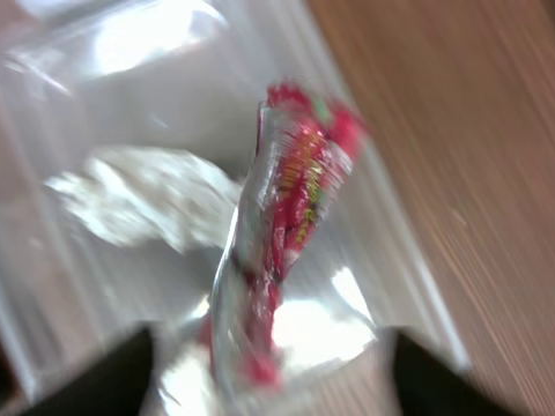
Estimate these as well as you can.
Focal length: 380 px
[request] depth check: point column 494, row 121 vs point column 109, row 153, which is farther
[reply] Point column 494, row 121
[request] Quick one: depth of the crumpled white tissue at column 141, row 202?
[reply] 0.235 metres
[request] Depth estimate for point column 502, row 289, please.
[reply] 0.293 metres
[request] Find the distance between the crumpled white tissue at column 141, row 202 and point column 148, row 83.
[reply] 0.102 metres
[request] From the camera, how far is point column 467, row 363?
[reply] 0.286 metres
[request] Estimate how far from the lens point column 152, row 45 is.
[reply] 0.284 metres
[request] Given 0.12 metres, is point column 480, row 105 nearer the camera than that?
[reply] Nope
